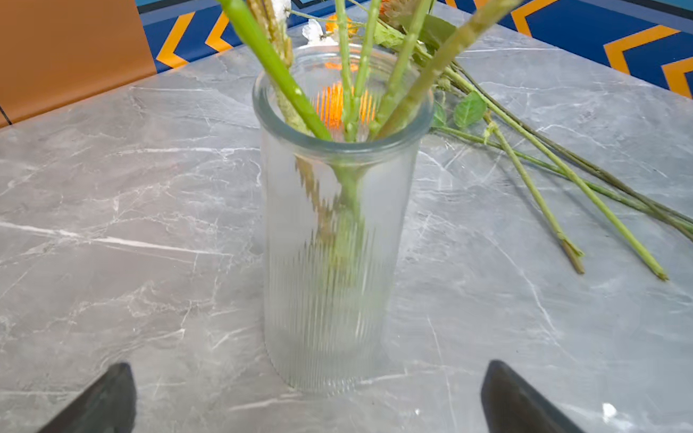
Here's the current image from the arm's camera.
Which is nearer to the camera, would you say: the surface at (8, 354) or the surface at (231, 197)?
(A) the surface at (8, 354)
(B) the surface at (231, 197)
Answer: A
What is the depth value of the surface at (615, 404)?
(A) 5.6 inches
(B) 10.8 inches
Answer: B
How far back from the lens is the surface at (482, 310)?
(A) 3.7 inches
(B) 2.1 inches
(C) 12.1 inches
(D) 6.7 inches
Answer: C
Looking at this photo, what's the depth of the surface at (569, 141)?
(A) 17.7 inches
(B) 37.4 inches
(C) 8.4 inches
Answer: A
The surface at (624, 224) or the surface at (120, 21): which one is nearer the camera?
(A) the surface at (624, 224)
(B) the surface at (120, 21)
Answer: A
